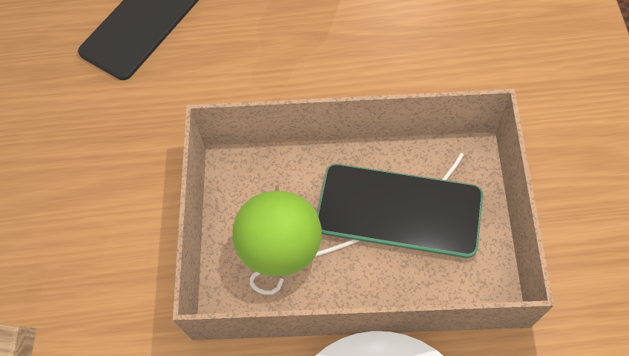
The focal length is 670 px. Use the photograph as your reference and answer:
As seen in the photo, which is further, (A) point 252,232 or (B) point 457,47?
(B) point 457,47

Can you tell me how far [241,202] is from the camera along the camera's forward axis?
0.656 metres

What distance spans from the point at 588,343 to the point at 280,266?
27.5cm

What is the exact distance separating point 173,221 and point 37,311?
147mm

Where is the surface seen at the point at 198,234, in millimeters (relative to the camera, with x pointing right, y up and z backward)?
(-108, -53, -629)

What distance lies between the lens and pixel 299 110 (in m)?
0.628

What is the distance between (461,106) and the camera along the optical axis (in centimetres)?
62.9

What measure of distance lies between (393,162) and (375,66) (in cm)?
11.7

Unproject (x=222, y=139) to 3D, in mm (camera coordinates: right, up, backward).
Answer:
(-92, 38, -675)

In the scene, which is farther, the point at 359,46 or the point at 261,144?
the point at 359,46

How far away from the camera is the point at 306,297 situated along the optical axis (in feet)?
2.007

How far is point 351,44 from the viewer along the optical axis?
0.734 metres

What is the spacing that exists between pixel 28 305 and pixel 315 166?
0.299 m

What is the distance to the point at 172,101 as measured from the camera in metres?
0.714

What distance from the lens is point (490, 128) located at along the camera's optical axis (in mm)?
669

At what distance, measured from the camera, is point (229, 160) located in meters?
0.676

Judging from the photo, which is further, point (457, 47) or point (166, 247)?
point (457, 47)
